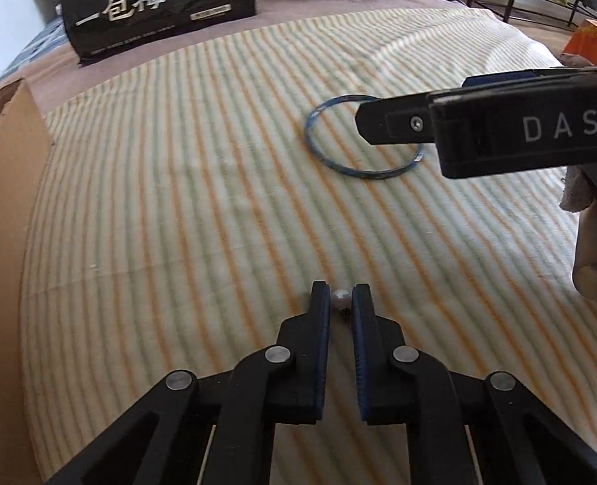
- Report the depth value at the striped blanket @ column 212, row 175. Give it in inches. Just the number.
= 6.3
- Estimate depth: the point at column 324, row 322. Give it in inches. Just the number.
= 3.7
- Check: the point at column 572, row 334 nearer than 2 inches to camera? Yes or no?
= No.
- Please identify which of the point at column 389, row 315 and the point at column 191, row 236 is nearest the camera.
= point at column 389, row 315
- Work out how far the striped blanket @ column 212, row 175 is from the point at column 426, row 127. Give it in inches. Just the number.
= 4.3
